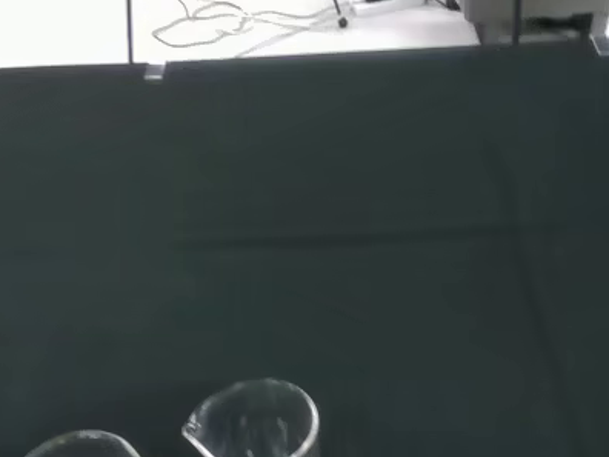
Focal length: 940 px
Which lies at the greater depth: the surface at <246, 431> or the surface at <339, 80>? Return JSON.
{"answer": "surface at <339, 80>"}
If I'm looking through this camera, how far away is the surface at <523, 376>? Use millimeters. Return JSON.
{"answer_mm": 652}
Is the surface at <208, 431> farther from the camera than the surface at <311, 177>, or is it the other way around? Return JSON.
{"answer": "surface at <311, 177>"}
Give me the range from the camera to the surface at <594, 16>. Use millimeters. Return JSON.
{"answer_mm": 2126}
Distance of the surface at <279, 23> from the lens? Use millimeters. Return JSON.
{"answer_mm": 2436}
